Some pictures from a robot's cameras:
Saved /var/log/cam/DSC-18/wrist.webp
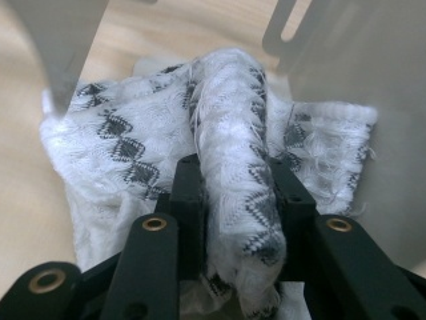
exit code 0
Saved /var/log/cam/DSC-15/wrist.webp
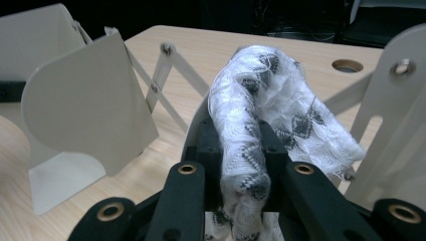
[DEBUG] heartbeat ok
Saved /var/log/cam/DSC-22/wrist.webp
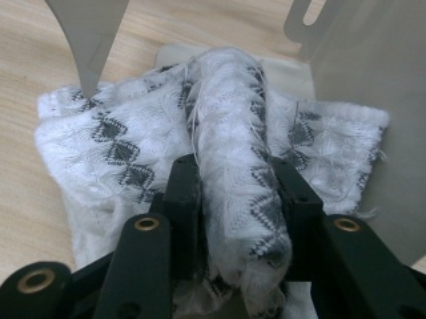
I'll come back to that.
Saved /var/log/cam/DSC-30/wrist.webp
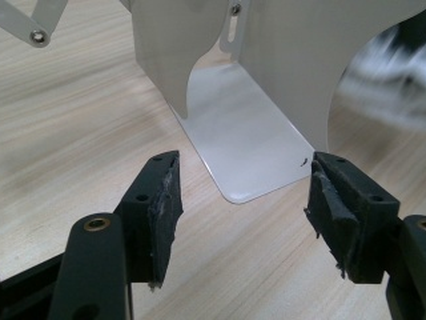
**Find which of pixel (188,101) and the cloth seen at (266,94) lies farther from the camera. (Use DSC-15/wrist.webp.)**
It's pixel (188,101).

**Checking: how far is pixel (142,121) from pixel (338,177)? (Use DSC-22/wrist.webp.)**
Around 7.6 centimetres, point to point.

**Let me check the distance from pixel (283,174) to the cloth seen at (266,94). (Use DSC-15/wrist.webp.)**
Straight line: 4.2 centimetres.

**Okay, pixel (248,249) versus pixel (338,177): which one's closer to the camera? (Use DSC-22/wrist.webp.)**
Going with pixel (248,249).

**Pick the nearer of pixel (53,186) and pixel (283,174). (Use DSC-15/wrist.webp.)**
It looks like pixel (283,174) is nearer.

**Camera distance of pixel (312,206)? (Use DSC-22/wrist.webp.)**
Estimated at 7.5 centimetres.

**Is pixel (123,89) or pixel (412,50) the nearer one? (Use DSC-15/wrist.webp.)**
Pixel (412,50), it seems.

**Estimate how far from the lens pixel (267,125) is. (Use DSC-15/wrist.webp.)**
Close to 9.5 centimetres.

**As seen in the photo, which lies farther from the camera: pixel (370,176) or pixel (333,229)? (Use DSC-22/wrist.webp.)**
Pixel (370,176).

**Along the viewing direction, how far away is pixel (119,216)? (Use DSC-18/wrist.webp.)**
It's roughly 8.9 centimetres from the lens.

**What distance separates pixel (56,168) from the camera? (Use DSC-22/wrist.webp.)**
Roughly 9.2 centimetres from the viewpoint.

